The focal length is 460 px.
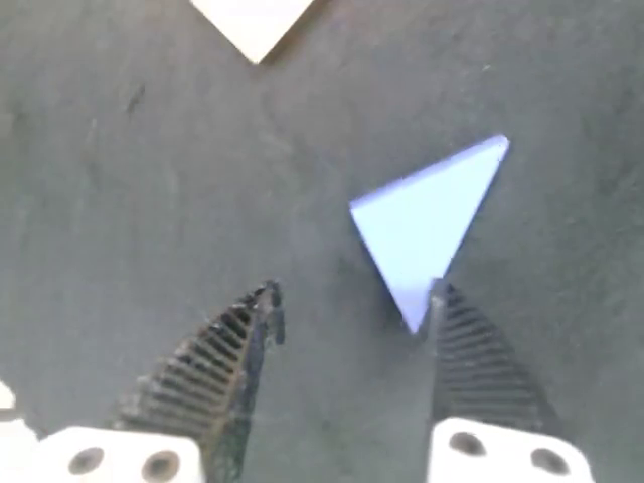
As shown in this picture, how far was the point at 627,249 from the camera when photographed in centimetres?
14.8

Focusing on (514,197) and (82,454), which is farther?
(514,197)

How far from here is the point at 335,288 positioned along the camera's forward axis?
152 mm

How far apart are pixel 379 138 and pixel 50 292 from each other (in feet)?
0.383

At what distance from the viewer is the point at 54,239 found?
14.3cm

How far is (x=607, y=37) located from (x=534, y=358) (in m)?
0.106

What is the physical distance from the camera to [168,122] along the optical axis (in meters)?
0.129

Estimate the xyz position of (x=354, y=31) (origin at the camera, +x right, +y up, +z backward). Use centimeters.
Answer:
(1.0, 5.3, -12.1)

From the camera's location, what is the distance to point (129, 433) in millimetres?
76

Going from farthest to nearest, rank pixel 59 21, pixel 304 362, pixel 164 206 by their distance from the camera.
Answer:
pixel 304 362, pixel 164 206, pixel 59 21

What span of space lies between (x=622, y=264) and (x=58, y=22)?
18.2 cm

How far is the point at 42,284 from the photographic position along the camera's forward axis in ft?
0.490

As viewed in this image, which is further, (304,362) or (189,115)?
(304,362)

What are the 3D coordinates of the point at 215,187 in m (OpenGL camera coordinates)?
(-0.030, 0.014, -0.137)

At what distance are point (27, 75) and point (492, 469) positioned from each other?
0.141m

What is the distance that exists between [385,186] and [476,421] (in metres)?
0.075

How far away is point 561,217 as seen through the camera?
5.63 inches

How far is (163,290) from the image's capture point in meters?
0.151

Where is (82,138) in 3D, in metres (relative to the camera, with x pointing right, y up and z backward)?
(-0.067, 0.027, -0.131)

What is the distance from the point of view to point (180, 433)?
80 millimetres

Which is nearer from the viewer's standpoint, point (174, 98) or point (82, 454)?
point (82, 454)

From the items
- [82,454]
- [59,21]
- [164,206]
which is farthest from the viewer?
[164,206]

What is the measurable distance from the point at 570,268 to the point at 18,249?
17.7cm
